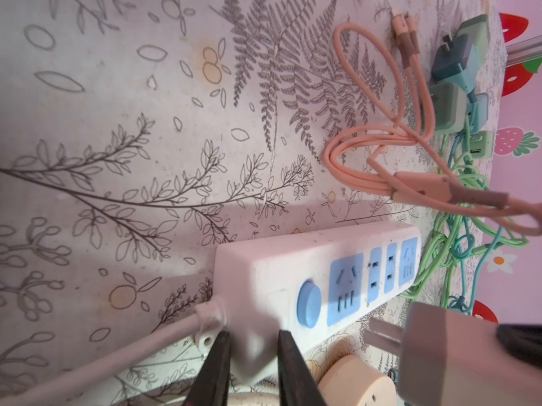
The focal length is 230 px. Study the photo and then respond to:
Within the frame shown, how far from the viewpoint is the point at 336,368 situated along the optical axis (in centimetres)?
17.5

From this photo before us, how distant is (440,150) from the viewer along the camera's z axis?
1.037 ft

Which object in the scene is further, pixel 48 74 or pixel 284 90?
pixel 284 90

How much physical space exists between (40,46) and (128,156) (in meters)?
0.036

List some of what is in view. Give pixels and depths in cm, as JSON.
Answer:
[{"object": "strip", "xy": [291, 260], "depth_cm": 9.8}, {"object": "blue socket", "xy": [344, 284], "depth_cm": 12.8}]

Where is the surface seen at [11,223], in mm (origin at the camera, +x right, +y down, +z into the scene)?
(-76, 5, 61)

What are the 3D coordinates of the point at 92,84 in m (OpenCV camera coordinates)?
(-0.059, -0.037, 0.073)

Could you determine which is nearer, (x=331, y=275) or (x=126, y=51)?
(x=126, y=51)

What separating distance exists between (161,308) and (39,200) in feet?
0.181

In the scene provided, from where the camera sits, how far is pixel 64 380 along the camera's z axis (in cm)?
6.8

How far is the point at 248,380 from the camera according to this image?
0.289 feet

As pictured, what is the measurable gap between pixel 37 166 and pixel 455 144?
42.2 cm

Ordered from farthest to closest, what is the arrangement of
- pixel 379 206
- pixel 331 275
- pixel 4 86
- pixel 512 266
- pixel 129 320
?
pixel 512 266 > pixel 379 206 > pixel 331 275 > pixel 129 320 > pixel 4 86

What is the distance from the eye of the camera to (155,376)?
0.296ft

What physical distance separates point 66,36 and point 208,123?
50mm

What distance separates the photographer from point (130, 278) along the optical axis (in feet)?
0.271

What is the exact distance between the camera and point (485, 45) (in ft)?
1.023

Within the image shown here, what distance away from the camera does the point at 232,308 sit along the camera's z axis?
92 mm
